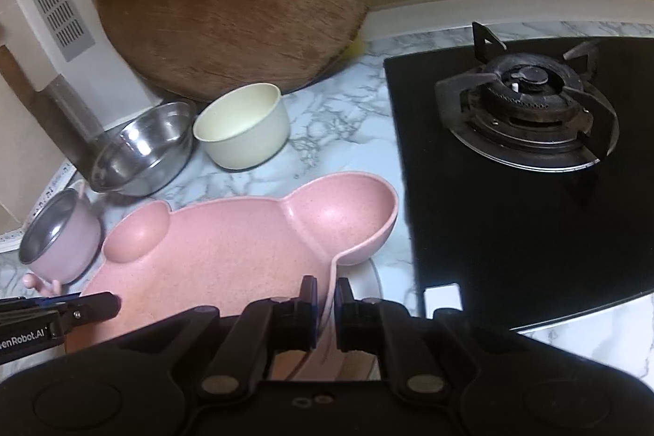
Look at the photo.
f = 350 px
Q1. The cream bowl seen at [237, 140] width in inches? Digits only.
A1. 3.9

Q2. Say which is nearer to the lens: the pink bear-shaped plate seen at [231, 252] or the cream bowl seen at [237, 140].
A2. pink bear-shaped plate

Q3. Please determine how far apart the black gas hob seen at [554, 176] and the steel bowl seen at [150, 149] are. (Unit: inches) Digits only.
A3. 20.5

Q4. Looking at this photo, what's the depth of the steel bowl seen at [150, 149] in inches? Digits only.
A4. 18.9

